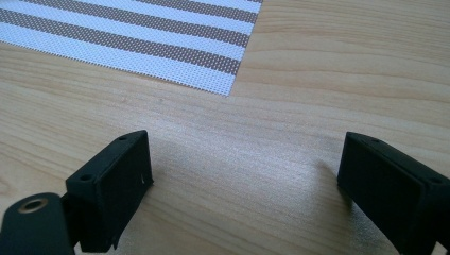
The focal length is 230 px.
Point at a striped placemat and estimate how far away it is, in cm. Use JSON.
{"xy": [175, 40], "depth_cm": 14.2}
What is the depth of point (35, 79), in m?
0.128
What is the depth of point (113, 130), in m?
0.113
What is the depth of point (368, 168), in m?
0.073
